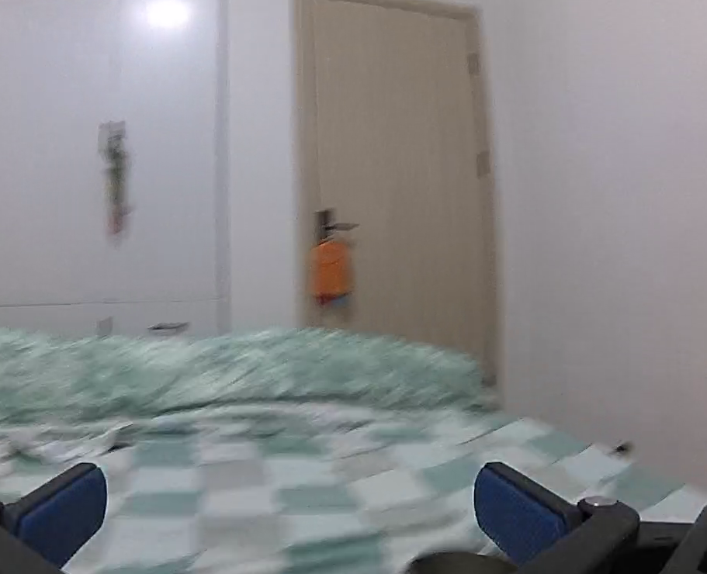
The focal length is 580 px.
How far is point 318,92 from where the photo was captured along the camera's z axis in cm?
232.7

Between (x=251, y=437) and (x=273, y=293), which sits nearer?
(x=251, y=437)

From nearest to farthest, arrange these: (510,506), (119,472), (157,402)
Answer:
(510,506) → (119,472) → (157,402)

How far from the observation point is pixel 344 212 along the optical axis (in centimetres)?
234.7

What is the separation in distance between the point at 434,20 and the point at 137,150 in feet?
4.826

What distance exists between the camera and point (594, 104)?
6.440 ft

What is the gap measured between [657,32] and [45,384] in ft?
6.538

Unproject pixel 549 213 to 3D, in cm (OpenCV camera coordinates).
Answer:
(80.1, -30.3, 226.8)

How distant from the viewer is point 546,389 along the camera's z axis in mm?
2279

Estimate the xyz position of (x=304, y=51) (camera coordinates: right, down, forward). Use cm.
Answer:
(-19.0, -99.6, 231.4)

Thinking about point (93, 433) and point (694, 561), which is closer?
point (694, 561)

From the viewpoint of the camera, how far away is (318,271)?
7.443 ft

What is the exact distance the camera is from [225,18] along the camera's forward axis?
221.7 centimetres

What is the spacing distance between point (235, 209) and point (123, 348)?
1.202 m

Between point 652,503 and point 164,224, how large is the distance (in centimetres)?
194.1

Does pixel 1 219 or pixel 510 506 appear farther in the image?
pixel 1 219

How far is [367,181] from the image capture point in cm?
238.3

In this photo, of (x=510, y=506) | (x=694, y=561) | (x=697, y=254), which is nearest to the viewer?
(x=694, y=561)

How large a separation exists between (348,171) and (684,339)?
1435 millimetres

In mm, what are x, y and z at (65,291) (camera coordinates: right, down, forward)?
(-1076, 6, 1997)

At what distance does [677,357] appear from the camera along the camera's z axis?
5.338 feet

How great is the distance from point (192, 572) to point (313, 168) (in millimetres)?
1983

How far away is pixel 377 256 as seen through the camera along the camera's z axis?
7.835ft
